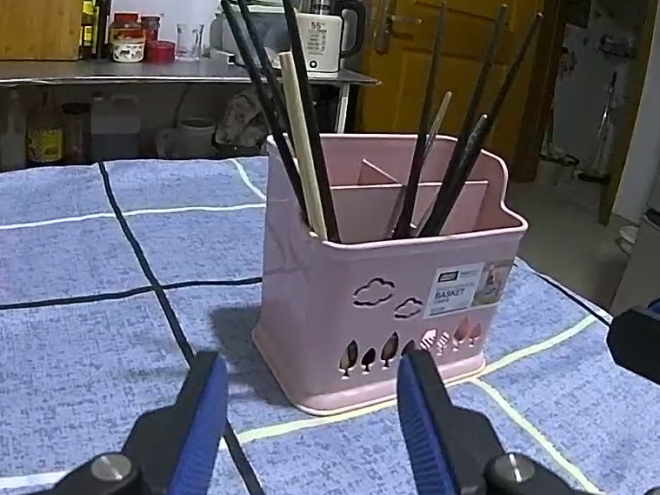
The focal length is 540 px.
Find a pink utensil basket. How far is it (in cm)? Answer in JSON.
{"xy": [343, 311], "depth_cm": 27.5}
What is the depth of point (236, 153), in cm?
171.5
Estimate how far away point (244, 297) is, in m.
0.401
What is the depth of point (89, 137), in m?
1.514
